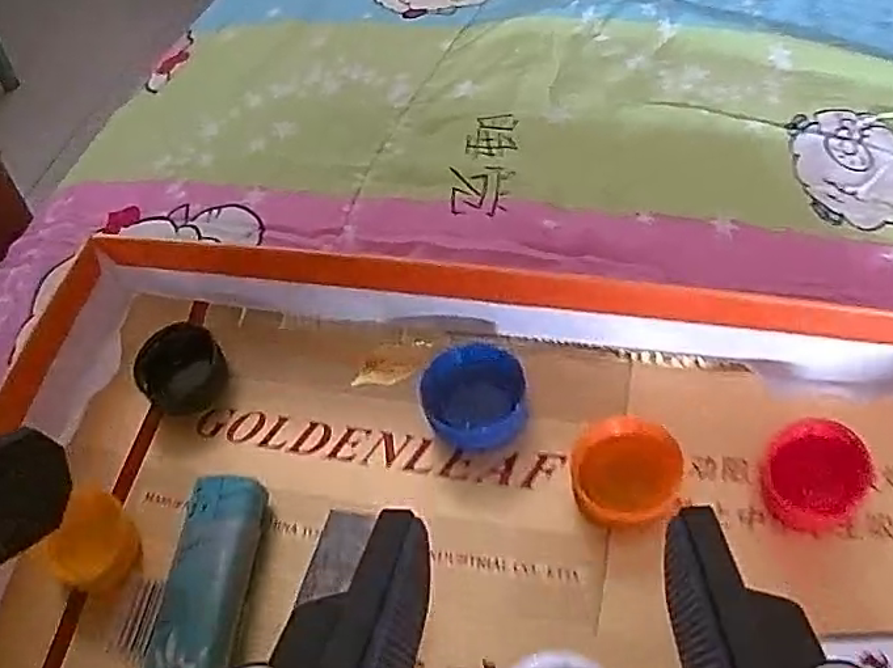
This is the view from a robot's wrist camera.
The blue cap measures 30 millimetres across.
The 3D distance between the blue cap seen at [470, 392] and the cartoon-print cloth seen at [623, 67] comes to 185 millimetres.
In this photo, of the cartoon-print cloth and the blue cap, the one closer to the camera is the blue cap.
